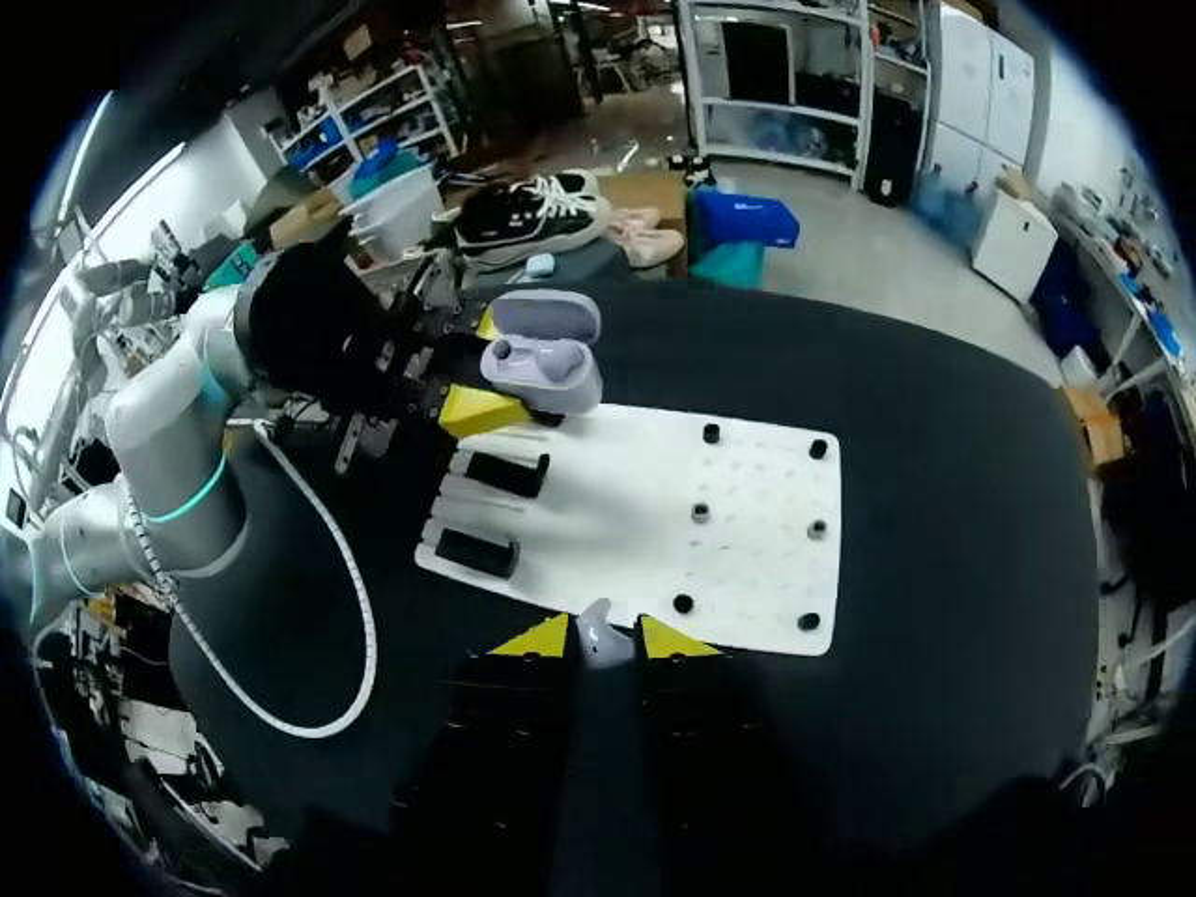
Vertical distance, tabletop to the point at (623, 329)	0.0 cm
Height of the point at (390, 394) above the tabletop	13.5 cm
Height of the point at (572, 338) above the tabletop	14.5 cm
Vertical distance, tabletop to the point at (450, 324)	14.5 cm
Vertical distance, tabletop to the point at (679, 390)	0.0 cm
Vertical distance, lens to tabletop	25.5 cm
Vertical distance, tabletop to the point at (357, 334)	15.8 cm
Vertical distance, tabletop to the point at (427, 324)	14.5 cm
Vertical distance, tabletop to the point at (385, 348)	14.4 cm
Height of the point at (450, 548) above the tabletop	3.2 cm
